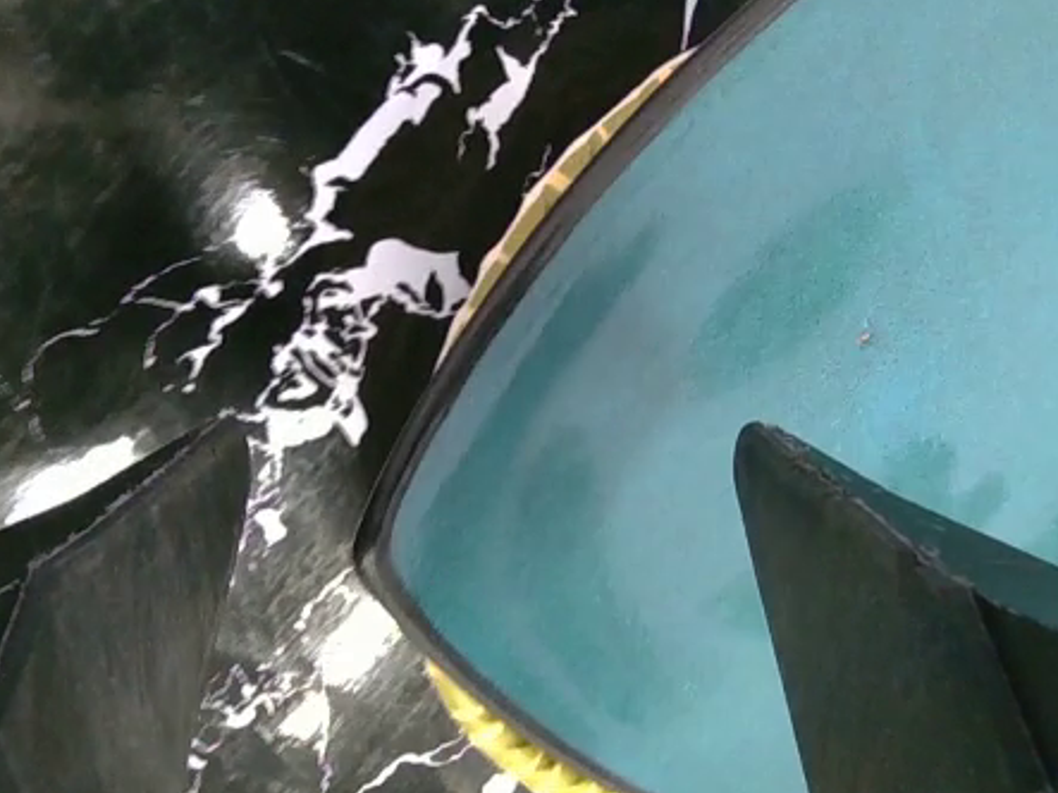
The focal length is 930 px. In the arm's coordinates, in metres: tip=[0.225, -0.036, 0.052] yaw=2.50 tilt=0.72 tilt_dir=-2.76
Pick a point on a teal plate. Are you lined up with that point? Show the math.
Teal plate: at (865, 271)
Where the gripper would land if lowered straight down: (497, 447)
Gap right in the picture ≈ 0.073 m
Gap up in the picture ≈ 0.023 m
Picture right, in the arm's axes = (cos(yaw), sin(yaw)) = (cos(2.50), sin(2.50)) = (-0.801, 0.598)
Picture up, in the arm's axes = (-sin(yaw), cos(yaw)) = (-0.598, -0.801)
Move = gap right · picture right + gap up · picture up = 0.073 · (-0.801, 0.598) + 0.023 · (-0.598, -0.801) = (-0.072, 0.025) m
New position = tip + move = (0.225, -0.036) + (-0.072, 0.025) = (0.153, -0.011) m
Distance to move = √((-0.072)² + 0.025²) = 0.076 m
Lined up (within 0.02 m)? 0.076 ≥ 0.02, so no
